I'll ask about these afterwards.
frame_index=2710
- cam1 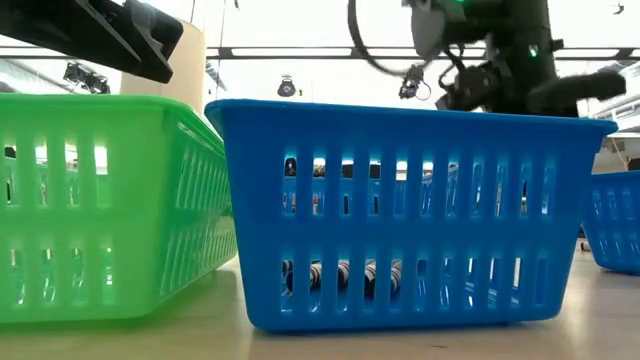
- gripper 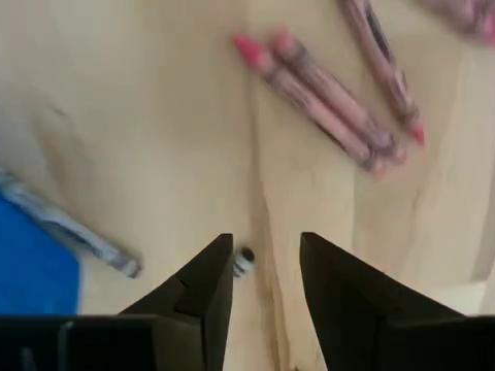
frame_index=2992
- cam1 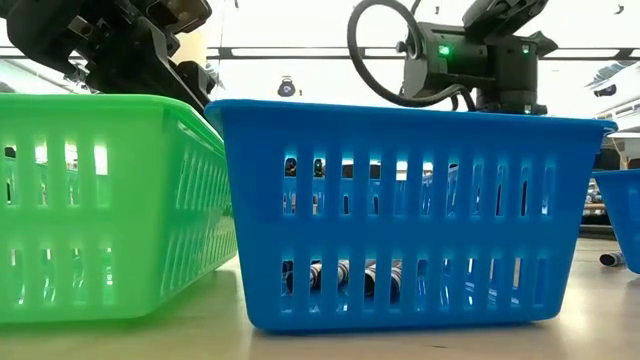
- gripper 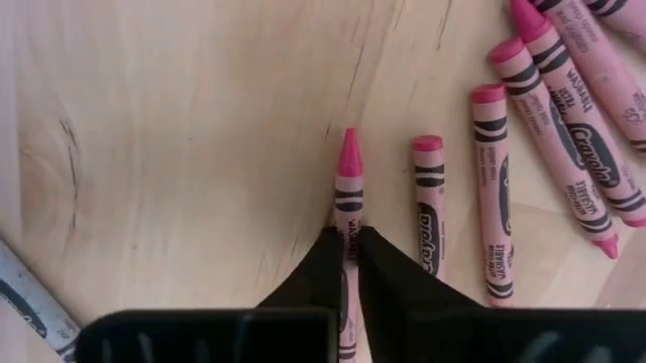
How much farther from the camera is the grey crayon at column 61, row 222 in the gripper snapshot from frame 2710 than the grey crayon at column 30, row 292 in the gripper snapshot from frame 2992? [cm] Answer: 5.0 cm
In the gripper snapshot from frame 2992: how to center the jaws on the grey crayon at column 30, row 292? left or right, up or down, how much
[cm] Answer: 10.2 cm left, 1.3 cm down
